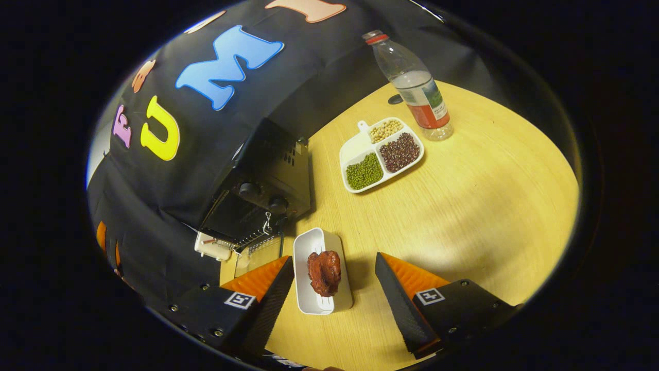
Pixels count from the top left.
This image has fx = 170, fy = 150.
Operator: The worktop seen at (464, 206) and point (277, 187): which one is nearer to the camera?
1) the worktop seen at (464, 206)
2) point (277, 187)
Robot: 1) the worktop seen at (464, 206)
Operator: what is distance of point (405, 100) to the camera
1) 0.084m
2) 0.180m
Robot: 2) 0.180m
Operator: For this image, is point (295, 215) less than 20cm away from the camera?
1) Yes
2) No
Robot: 2) No
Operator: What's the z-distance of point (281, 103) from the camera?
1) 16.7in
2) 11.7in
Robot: 1) 16.7in
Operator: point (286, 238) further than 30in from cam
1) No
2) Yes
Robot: 1) No
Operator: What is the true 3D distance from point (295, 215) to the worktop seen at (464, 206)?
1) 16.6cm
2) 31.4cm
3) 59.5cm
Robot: 2) 31.4cm
